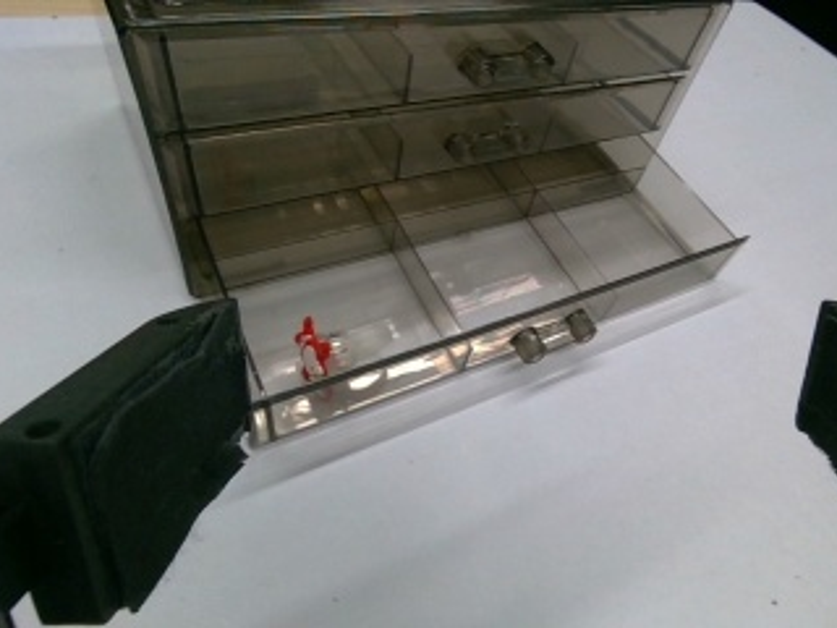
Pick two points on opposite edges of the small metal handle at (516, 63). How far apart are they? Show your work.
Physical size ≈ 3.4 cm
Edge pixels: (458, 66), (552, 62)
Apparent size = √((552 - 458)² + (66 - 62)²) = 94 px
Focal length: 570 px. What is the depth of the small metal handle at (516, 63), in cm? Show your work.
Distance = focal length · physical size / apparent size = 570 · 3.4 / 94 = 20.6 cm
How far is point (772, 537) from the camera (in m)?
0.205
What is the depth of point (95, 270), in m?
0.211
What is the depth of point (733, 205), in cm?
33.3
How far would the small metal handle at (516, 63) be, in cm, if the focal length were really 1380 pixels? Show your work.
Distance = focal length · physical size / apparent size = 1380 · 3.4 / 94 = 49.9 cm
